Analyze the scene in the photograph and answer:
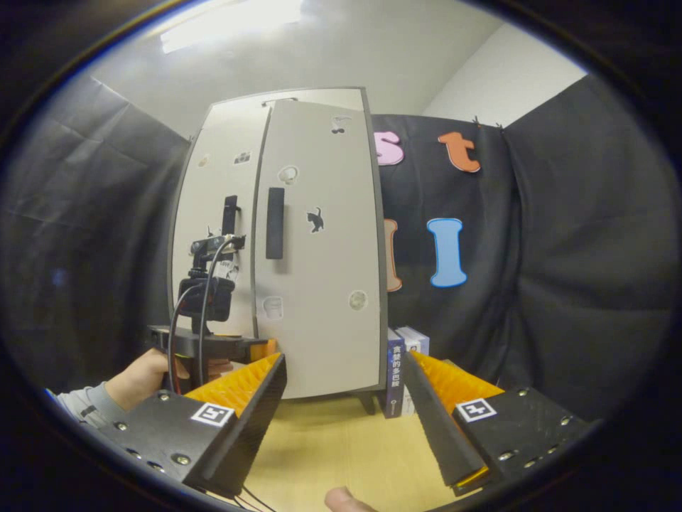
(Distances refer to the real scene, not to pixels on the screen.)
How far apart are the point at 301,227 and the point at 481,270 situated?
817 mm

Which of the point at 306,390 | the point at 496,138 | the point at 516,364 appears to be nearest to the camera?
the point at 306,390

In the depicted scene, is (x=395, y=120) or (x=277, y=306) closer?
(x=277, y=306)

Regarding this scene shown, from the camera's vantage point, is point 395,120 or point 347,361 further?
point 395,120

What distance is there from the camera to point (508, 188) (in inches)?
32.75

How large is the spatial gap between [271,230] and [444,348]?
90.9 centimetres

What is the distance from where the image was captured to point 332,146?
46.3cm

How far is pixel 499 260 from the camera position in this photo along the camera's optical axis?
0.831 metres

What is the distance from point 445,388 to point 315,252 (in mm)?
350

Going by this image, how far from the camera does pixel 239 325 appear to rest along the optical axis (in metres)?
0.372

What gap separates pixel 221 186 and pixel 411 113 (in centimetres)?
249.7

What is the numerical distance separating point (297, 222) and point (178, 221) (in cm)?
32.9

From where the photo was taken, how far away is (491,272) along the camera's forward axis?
2.745 feet

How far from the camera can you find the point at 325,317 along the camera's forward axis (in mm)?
405

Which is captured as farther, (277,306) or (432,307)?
(432,307)

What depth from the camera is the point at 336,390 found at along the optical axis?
15.48 inches

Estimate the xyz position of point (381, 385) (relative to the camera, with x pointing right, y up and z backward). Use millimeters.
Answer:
(90, -320, -418)

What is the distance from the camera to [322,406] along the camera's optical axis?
0.476 m

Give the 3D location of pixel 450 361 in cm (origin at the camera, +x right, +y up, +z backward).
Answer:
(48.7, -53.0, -82.7)

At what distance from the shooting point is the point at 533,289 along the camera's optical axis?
2.419 ft

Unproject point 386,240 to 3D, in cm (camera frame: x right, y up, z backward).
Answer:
(18.4, 7.0, -89.8)

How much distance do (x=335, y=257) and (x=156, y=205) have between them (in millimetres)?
1028

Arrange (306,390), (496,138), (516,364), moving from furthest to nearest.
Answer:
(496,138)
(516,364)
(306,390)
